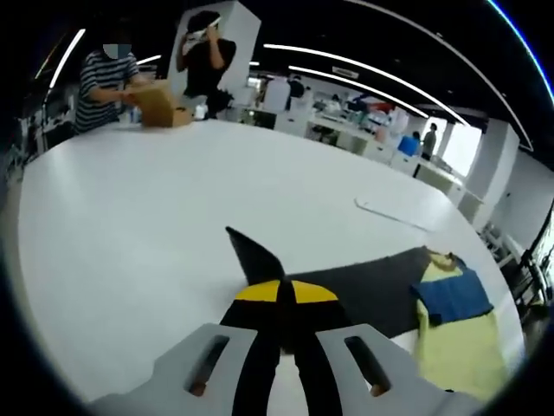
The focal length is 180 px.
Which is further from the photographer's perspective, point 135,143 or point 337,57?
point 337,57

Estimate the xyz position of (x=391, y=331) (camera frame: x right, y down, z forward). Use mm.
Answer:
(139, 166, 166)

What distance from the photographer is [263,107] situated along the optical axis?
2152 millimetres

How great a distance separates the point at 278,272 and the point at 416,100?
24.276ft

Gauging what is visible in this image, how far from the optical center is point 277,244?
27.5 cm

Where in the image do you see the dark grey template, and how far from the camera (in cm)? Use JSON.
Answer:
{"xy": [372, 290], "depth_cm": 22.3}

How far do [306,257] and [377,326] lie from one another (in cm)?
14.5

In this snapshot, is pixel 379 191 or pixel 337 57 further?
pixel 337 57

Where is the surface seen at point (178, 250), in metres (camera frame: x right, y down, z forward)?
(-0.148, 0.064, 0.220)

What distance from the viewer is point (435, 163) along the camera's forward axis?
3.224 m

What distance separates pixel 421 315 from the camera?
17.4cm

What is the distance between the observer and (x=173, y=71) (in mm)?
1989

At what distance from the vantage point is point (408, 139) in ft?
6.716

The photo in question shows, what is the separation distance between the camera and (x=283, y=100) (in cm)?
209.5

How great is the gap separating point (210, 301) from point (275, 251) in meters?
0.119

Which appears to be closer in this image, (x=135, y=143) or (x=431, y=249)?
(x=431, y=249)

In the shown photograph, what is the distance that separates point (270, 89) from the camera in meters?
2.028

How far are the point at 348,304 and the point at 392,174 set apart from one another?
2.636ft
